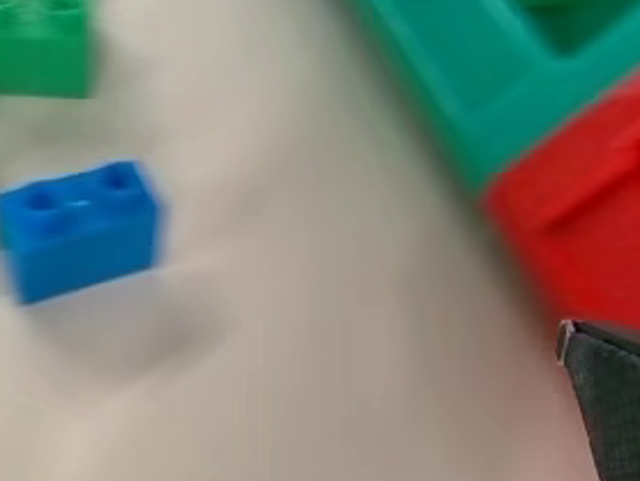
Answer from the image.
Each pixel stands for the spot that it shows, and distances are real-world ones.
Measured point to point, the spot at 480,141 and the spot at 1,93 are 12.0 centimeters apart.
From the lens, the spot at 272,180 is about 22.6 centimeters away.
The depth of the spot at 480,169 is 20.9 centimeters.
